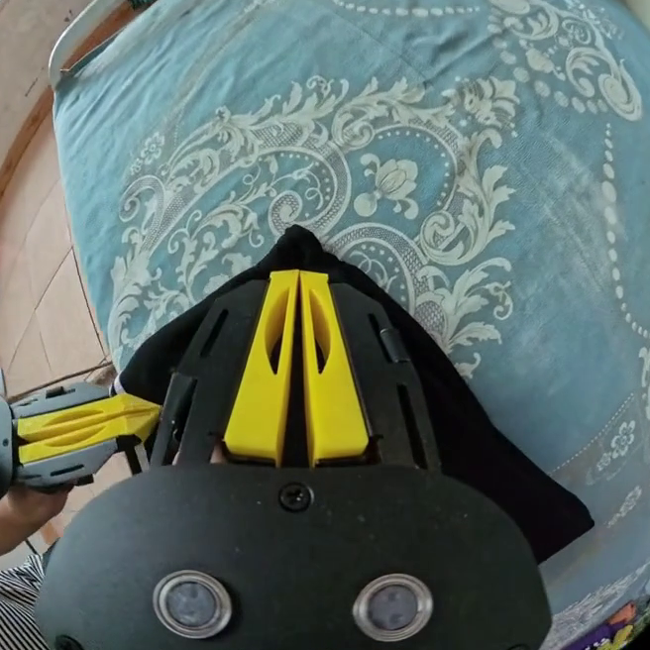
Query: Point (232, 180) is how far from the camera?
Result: 243 millimetres.
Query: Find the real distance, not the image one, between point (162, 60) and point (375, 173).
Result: Straight line: 398 millimetres.
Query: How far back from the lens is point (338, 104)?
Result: About 217 millimetres.
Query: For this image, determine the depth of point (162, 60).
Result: About 253 millimetres.
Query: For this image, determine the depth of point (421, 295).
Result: Its depth is about 218 millimetres.
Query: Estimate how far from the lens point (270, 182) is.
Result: Close to 236 millimetres.
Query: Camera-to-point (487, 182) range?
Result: I'd estimate 199 millimetres.
